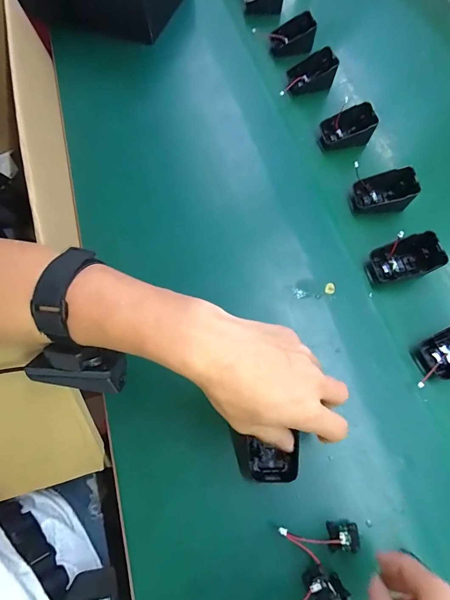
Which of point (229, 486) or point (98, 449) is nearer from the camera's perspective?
point (229, 486)

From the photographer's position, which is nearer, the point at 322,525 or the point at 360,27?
the point at 322,525

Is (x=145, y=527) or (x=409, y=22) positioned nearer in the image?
(x=145, y=527)

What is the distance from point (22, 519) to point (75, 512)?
0.05m

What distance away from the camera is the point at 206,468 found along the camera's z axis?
0.31m

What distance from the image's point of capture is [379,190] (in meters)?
0.41

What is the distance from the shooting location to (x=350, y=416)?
12.47 inches

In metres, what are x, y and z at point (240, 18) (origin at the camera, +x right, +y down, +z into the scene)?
(0.026, -0.486, 0.568)

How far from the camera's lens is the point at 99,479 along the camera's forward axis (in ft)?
1.33

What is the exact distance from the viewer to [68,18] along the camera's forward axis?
51.6cm

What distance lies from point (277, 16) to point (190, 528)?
0.75 metres

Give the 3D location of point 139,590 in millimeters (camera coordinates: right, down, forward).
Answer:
(-70, 239, 271)

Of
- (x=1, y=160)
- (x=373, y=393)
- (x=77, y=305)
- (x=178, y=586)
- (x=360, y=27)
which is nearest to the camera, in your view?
(x=77, y=305)

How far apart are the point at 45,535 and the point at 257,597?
0.23 meters

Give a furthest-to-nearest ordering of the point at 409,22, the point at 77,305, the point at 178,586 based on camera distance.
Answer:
the point at 409,22 > the point at 178,586 > the point at 77,305

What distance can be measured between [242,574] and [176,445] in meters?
0.12

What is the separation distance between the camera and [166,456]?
0.31 meters

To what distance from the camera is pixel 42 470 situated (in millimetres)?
336

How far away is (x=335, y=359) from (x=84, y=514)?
0.34 m

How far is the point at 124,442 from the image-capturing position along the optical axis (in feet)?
1.01

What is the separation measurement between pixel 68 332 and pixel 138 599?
22.8 centimetres

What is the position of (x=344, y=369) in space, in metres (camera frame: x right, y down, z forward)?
(0.121, 0.071, 0.336)

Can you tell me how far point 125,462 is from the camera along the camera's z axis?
12.04 inches
